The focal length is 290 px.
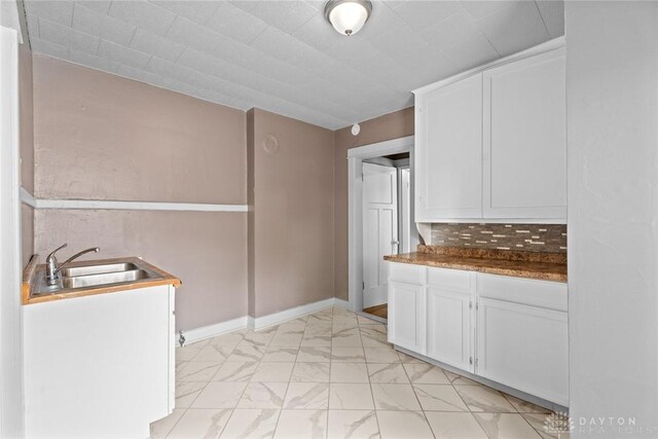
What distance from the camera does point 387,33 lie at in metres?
2.05

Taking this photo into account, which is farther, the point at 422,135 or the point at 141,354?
the point at 422,135

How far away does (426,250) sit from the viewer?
10.3 ft

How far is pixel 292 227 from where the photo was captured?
384cm

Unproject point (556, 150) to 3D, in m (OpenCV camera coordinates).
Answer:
(1.65, -0.50, 2.12)

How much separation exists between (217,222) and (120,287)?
5.75 ft

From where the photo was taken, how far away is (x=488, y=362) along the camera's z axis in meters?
2.21

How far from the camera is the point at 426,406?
2.04m

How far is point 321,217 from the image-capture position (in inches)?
165

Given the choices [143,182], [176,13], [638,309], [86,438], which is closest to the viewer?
[638,309]

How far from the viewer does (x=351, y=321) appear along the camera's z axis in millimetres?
3736

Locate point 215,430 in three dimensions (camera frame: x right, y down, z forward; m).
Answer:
(-0.71, 1.31, 1.82)

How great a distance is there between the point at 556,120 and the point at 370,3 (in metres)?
1.55

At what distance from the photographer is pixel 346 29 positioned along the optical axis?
181 cm

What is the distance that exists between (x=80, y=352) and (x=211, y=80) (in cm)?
237

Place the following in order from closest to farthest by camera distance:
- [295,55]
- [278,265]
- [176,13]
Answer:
[176,13], [295,55], [278,265]

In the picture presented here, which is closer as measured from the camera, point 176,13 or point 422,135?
point 176,13

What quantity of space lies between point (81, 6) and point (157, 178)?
143cm

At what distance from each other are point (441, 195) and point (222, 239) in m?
2.40

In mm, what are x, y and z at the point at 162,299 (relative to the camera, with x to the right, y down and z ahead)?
(-1000, 483, 1766)

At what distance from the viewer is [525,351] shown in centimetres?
203

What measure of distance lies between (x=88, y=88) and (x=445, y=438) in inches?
147
